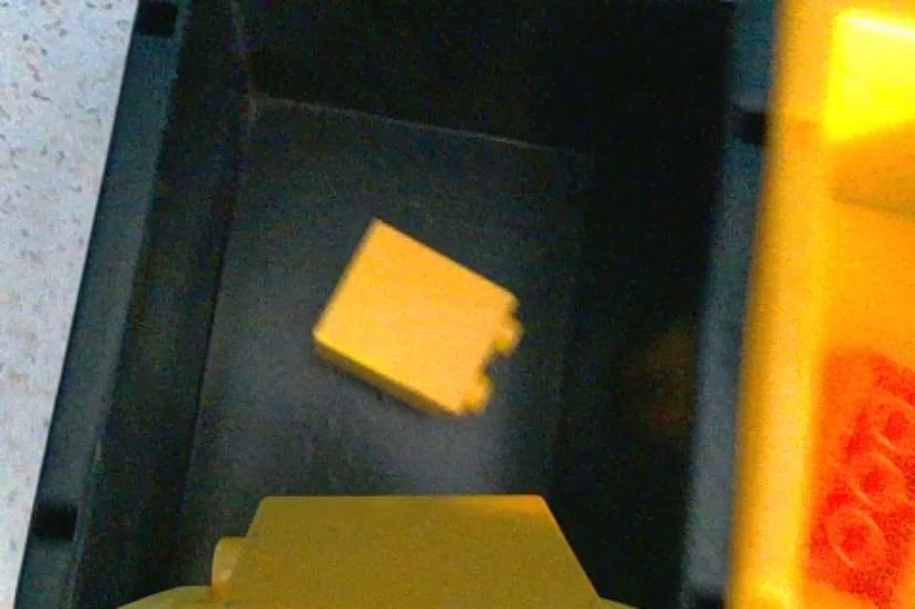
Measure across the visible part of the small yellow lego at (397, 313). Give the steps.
Actual size ≈ 3.9 cm
Edges: (338, 282), (486, 362)
Size in pixels = sqrt((486 - 338)^2 + (362 - 282)^2) = 168 px
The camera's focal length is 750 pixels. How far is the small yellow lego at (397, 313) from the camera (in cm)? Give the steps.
Depth = focal length * actual size / size in pixels = 750 * 3.9 / 168 = 17.4 cm
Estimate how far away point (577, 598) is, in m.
0.07
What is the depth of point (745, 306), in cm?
13.5
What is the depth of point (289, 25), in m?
0.17
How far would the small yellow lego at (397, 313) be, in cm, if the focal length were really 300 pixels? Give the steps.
Depth = focal length * actual size / size in pixels = 300 * 3.9 / 168 = 7.0 cm
